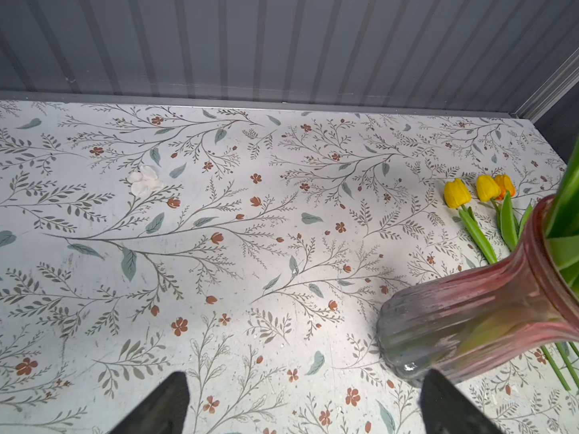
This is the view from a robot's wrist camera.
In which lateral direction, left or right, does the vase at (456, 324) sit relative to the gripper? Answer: It's right for the vase at (456, 324).
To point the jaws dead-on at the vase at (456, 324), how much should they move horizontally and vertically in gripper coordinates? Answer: Go 12.5 cm to the right and 7.4 cm down.
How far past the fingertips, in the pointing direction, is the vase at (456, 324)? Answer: 10.1 cm more.
